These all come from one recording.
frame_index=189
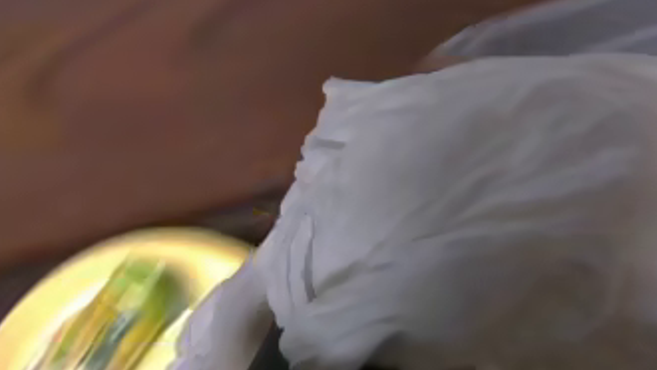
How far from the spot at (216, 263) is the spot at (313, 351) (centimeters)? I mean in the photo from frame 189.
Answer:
about 22.2cm
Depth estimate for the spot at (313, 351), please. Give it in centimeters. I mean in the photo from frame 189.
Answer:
about 8.1cm
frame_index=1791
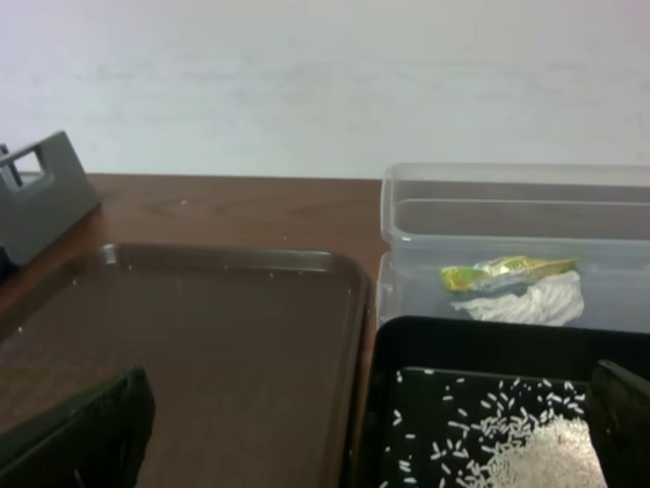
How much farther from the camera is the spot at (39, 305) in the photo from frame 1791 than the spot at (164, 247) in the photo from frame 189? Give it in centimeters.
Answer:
10.5cm
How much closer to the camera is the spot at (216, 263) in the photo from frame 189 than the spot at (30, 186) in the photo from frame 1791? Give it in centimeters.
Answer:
18.7cm
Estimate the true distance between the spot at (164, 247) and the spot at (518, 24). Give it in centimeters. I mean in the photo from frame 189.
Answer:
about 18.4cm
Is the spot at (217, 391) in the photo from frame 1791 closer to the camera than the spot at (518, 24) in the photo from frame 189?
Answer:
no
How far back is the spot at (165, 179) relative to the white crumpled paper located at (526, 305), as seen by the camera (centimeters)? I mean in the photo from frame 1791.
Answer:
about 33.0cm
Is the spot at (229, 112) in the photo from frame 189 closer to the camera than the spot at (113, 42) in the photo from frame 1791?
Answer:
yes
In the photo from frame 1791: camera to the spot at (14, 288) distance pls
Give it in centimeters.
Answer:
about 43.9cm
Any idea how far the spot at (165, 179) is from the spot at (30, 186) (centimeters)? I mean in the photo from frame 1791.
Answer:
about 18.9cm
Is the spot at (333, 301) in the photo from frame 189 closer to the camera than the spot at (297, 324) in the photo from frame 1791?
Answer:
yes
